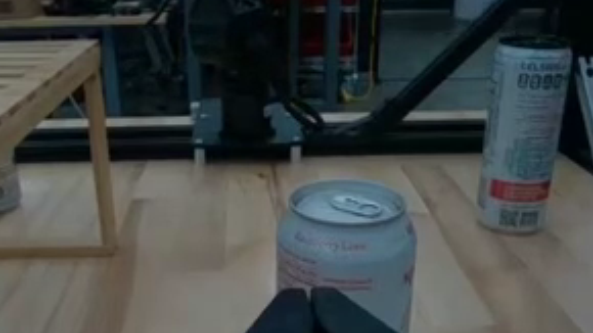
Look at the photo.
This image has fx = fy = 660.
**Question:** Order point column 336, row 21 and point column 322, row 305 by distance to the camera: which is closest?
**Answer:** Point column 322, row 305.

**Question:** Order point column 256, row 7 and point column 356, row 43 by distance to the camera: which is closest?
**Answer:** Point column 256, row 7.

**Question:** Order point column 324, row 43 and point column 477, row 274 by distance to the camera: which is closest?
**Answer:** Point column 477, row 274.

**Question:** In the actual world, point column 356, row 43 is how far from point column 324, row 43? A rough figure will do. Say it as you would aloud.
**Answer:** Eight hundred fifty millimetres.

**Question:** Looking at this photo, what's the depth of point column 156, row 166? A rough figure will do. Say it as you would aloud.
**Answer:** Seven hundred thirty millimetres.

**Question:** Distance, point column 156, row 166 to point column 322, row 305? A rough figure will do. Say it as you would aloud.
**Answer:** Six hundred fifty-four millimetres.

